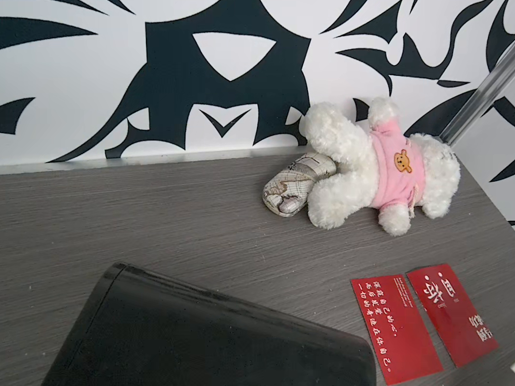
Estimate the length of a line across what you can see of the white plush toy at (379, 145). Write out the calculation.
Real span ≈ 21.9 cm
Endpoints: (375, 99), (387, 232)
Span in the image = √((387 - 375)² + (232 - 99)²) = 134 px
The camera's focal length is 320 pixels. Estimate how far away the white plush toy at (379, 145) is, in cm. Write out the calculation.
Depth = focal length · real span / span in the image = 320 · 21.9 / 134 = 52.3 cm
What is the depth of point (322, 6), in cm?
46.7
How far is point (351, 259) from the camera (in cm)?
51.3
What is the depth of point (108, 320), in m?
0.193
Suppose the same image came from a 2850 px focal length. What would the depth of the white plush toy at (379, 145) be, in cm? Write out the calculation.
Depth = focal length · real span / span in the image = 2850 · 21.9 / 134 = 465.8 cm
